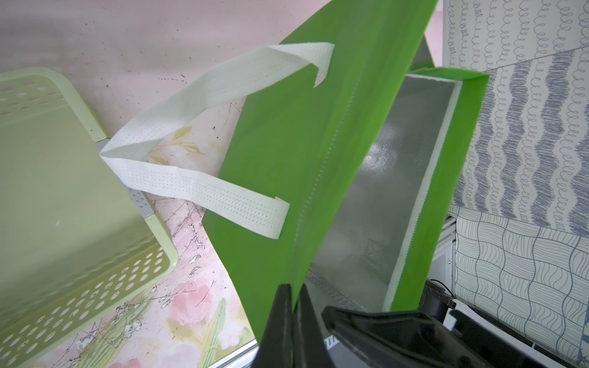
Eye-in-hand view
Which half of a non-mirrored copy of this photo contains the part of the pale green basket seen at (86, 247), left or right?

Left

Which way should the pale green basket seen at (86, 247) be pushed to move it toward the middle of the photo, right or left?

Right

